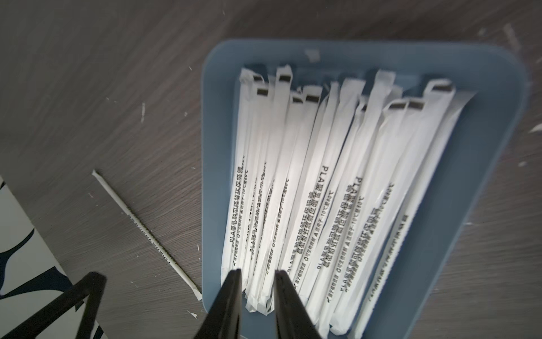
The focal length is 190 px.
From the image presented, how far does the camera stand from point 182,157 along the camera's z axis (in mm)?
230

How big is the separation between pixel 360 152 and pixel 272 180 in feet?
0.258

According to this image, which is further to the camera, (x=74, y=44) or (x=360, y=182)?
(x=74, y=44)

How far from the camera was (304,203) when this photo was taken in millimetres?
180

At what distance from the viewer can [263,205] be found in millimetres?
192

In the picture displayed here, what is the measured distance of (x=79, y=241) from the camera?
385 millimetres

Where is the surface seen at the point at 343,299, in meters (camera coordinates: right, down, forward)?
(0.081, 0.123, 0.193)

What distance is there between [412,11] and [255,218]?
195 mm

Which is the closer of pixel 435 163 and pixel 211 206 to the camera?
pixel 435 163

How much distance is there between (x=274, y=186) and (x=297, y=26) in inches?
4.93

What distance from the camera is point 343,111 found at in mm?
146

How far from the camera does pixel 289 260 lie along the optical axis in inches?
7.94

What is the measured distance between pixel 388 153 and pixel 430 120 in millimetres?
31

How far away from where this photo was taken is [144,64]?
210mm

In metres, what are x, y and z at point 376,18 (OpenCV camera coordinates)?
(0.078, -0.098, 0.132)

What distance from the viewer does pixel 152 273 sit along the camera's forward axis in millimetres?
325

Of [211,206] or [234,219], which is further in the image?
[234,219]

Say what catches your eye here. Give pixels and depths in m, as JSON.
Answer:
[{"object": "straws", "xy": [337, 190], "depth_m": 0.166}, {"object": "storage box", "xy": [217, 146], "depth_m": 0.168}]
